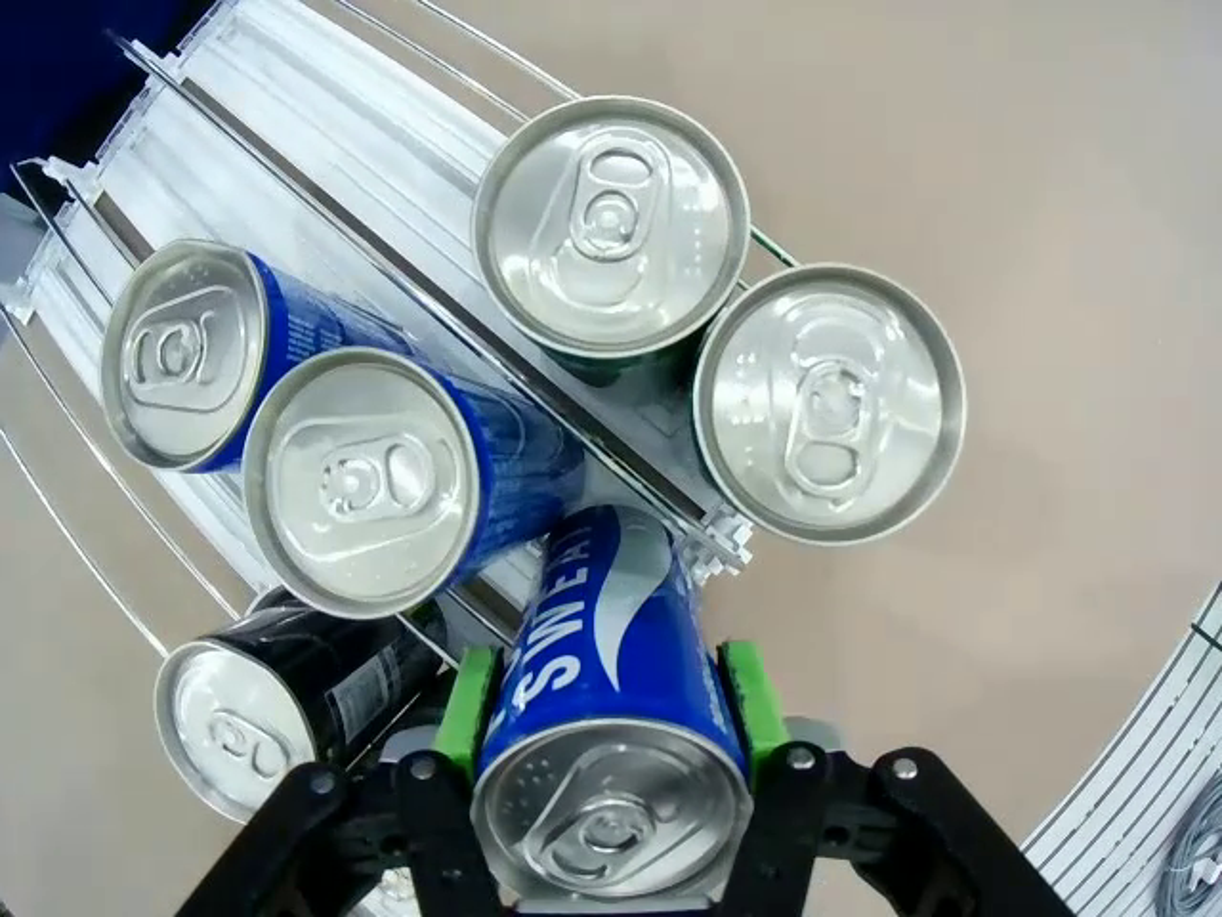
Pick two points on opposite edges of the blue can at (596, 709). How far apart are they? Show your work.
Physical size: about 4.1 cm
Opposite edges: (495, 709), (728, 709)
Apparent size = 728 - 495 = 233 px
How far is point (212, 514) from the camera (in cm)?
27.0
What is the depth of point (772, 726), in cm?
11.4
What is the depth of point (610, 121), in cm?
12.3
